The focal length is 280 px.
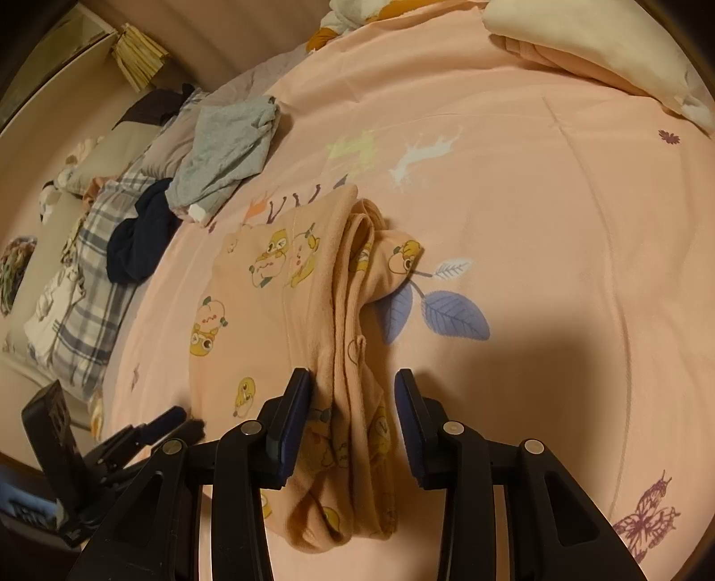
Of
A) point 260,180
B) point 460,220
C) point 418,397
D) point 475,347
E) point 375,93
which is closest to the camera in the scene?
point 418,397

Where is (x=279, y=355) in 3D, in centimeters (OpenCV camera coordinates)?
(-4.2, 2.6, 14.2)

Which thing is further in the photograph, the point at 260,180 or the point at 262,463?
the point at 260,180

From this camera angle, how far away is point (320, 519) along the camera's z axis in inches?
3.84

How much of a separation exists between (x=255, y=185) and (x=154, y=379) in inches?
12.61

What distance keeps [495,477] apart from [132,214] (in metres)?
0.909

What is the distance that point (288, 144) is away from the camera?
1.264 ft

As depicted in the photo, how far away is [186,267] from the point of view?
0.382 meters

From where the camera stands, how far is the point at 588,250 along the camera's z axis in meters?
0.106

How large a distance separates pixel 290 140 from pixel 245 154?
0.266ft

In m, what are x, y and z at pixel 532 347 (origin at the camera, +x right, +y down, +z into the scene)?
(0.081, 0.019, 0.108)

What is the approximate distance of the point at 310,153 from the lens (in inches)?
12.54

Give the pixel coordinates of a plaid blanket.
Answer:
[90, 286]

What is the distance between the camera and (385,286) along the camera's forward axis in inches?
6.07

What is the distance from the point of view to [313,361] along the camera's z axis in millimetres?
116

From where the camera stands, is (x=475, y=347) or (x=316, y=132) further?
(x=316, y=132)

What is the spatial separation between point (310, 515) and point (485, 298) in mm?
137

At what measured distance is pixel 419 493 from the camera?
106 millimetres
